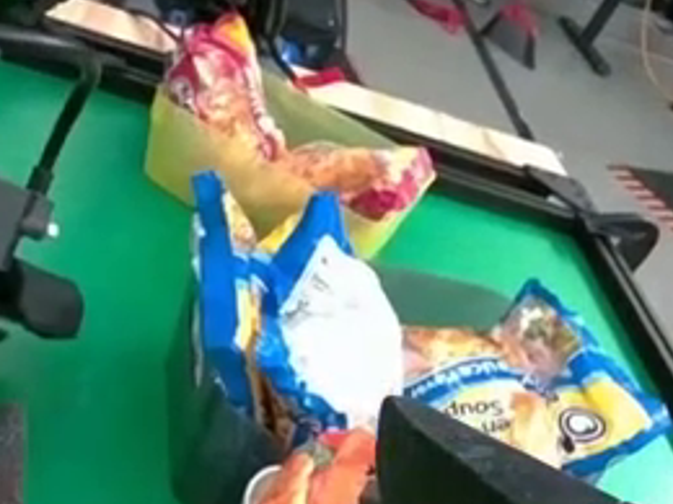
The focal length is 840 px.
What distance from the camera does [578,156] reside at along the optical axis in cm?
350.5

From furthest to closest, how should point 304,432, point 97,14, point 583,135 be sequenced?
1. point 583,135
2. point 97,14
3. point 304,432

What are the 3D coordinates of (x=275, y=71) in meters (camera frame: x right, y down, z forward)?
(-0.053, -0.150, 0.722)

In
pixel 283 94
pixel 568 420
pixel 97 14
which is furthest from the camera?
pixel 97 14

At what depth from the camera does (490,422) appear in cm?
42.0

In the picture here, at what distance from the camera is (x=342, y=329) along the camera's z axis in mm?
382

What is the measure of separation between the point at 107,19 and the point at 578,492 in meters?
0.75

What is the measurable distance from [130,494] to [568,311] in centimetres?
24.1

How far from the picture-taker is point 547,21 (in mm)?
4853

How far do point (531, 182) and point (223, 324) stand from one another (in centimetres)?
55.6

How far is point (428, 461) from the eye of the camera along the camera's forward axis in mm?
95

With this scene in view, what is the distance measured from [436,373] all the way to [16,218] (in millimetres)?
228

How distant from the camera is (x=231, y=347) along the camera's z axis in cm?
32.9

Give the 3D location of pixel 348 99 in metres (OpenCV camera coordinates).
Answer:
(0.007, -0.147, 0.851)

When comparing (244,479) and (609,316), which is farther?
(609,316)

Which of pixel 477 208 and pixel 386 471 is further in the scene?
pixel 477 208

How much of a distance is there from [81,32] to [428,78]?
116.17 inches

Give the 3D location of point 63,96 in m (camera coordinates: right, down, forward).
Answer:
(-0.213, -0.123, 0.647)

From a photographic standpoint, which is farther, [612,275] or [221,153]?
[612,275]

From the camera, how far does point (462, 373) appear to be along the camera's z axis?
0.44 meters

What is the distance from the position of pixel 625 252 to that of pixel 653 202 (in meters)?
2.75

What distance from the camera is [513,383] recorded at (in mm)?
439

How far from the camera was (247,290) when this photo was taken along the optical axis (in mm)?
358
